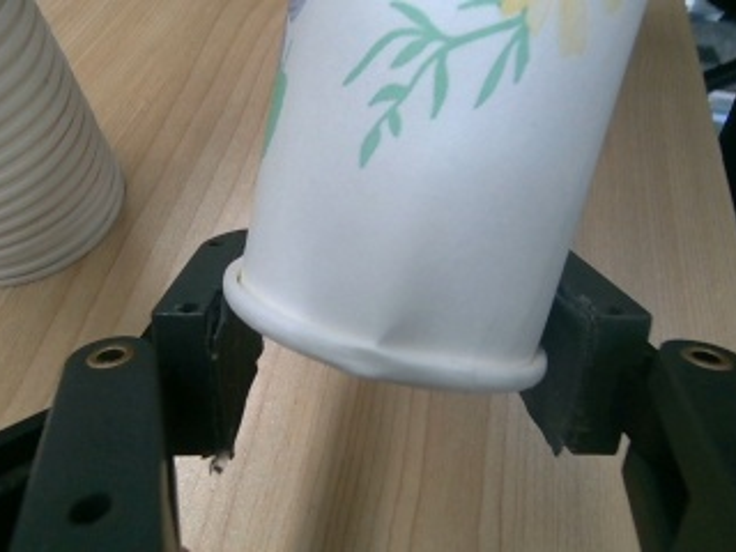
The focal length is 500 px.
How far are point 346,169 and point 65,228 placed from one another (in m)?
0.13

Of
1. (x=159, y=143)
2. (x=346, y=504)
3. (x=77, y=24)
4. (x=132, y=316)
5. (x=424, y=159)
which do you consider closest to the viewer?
(x=424, y=159)

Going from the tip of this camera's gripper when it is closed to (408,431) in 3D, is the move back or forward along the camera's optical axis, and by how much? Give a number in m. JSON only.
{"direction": "forward", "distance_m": 0.033}

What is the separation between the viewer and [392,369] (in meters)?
0.07

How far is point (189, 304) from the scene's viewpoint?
7.8 centimetres

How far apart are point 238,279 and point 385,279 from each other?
2.6 centimetres

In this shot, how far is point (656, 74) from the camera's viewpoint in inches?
9.45

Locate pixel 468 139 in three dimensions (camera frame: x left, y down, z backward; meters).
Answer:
(-0.012, -0.017, -0.062)

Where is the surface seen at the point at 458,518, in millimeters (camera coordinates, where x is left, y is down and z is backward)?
(-24, 66, -136)

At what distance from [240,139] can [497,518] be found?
0.16 metres

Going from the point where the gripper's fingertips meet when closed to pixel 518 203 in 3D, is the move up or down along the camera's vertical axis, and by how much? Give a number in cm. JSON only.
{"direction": "up", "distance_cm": 1.7}

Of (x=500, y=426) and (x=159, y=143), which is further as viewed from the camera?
(x=159, y=143)

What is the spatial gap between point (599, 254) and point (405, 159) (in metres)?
0.14

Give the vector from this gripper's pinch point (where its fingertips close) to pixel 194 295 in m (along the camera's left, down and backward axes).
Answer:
(0.033, -0.004, 0.033)

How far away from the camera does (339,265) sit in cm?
6.7

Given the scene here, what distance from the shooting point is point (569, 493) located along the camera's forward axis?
0.14 meters

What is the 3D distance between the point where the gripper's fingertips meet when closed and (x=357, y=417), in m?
0.05

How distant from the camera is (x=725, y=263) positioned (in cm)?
18.6

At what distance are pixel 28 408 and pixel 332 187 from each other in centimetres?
13.3

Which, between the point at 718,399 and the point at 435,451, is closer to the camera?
the point at 718,399

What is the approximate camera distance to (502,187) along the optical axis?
65mm

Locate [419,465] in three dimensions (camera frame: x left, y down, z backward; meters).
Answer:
(-0.015, 0.054, -0.142)

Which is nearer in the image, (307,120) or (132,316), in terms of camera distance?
(307,120)

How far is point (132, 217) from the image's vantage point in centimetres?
17.9

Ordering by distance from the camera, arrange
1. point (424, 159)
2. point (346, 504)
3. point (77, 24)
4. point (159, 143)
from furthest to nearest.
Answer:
point (77, 24) > point (159, 143) > point (346, 504) > point (424, 159)

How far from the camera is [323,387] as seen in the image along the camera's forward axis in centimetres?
15.2
